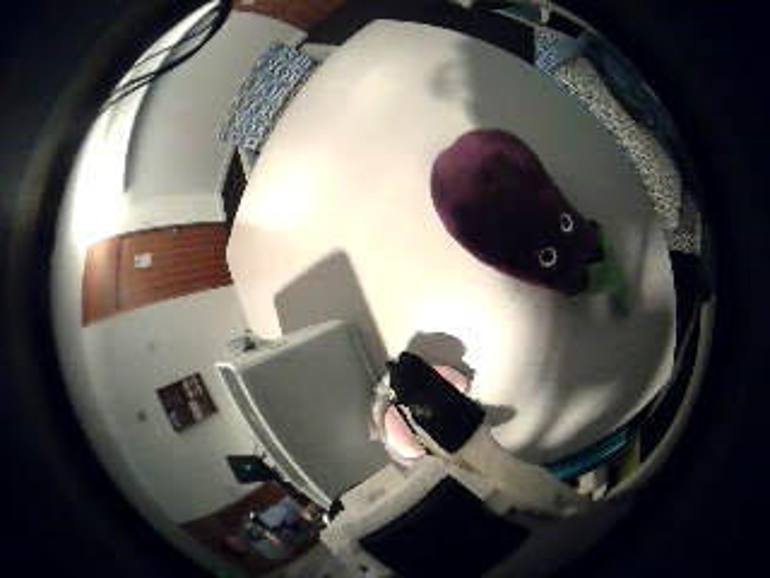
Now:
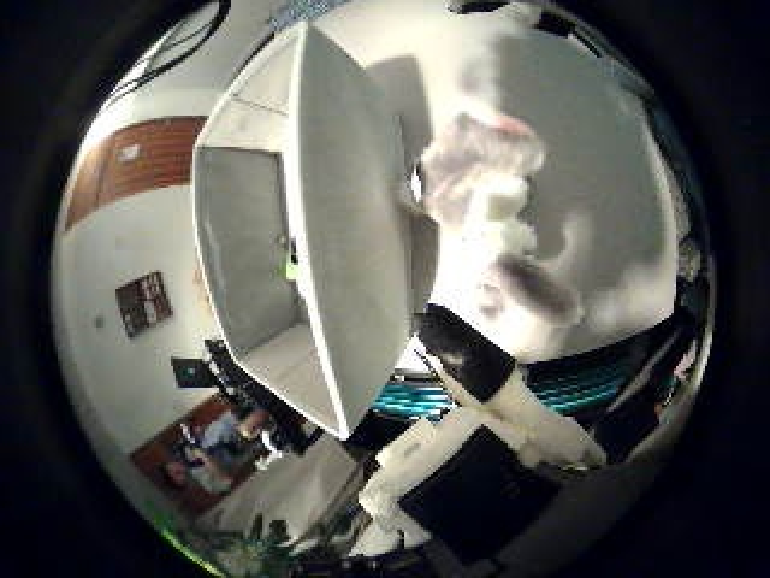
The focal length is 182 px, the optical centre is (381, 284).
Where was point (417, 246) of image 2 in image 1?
hidden
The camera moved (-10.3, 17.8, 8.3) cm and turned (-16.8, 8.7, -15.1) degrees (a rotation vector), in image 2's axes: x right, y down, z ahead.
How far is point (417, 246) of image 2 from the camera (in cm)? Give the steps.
Same point in image 1: hidden, so can't triangulate
Depth by eye ≈ 21.5 cm
